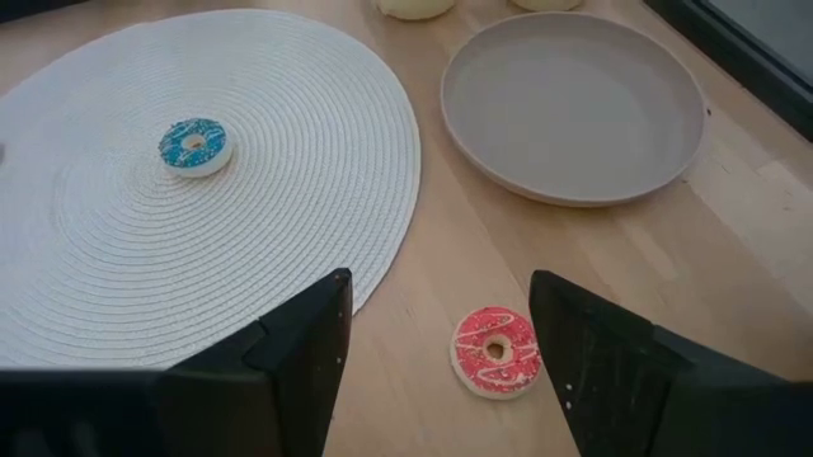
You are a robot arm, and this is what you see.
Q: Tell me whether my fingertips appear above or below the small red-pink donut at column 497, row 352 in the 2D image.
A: above
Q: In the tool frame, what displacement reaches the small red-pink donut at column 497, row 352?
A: right 0.039 m / down 0.086 m / forward 0.091 m
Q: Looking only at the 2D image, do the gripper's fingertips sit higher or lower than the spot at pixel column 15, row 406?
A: higher
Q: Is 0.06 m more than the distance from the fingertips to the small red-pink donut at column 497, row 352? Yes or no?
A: no
